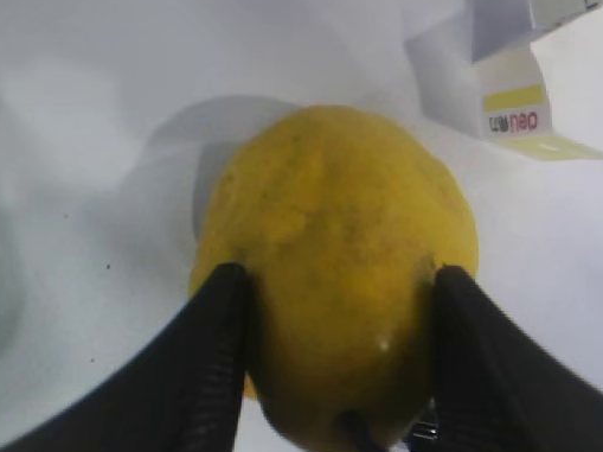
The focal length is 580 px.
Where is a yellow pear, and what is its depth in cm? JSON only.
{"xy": [340, 215], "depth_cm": 10.9}
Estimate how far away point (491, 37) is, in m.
0.187
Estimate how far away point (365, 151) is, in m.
0.122
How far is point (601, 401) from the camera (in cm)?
7.2
